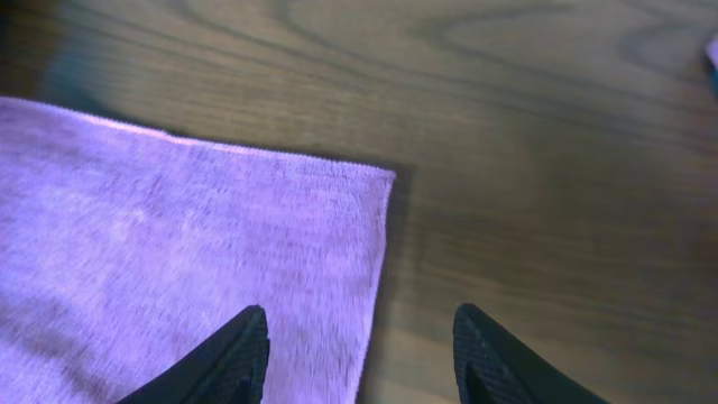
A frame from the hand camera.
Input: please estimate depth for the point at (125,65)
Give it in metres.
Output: 0.244 metres.
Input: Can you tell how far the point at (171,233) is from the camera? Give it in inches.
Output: 8.3 inches.
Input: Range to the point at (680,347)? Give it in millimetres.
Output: 187 millimetres.
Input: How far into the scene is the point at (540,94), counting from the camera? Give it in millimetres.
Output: 229 millimetres.
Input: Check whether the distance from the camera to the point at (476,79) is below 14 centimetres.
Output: No.
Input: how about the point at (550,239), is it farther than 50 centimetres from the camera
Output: No.
